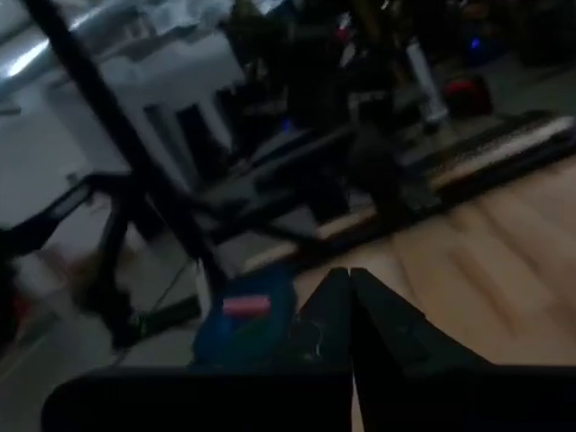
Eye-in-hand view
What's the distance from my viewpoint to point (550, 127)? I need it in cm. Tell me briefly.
From the viewpoint of this photo, point (550, 127) is 75 cm away.

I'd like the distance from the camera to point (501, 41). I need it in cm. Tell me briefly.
The distance from the camera to point (501, 41) is 469 cm.

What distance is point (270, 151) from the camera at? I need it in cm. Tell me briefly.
Point (270, 151) sits 115 cm from the camera.

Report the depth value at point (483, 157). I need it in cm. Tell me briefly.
Looking through the camera, point (483, 157) is about 79 cm away.

